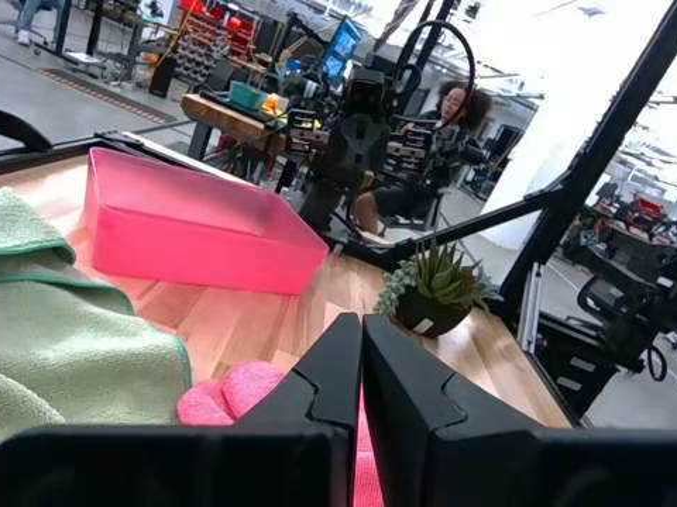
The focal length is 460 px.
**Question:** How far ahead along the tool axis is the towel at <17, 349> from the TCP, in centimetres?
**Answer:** 14.1 cm forward.

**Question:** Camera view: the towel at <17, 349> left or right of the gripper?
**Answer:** Left.

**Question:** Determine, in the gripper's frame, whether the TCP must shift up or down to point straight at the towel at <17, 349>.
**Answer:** Down.

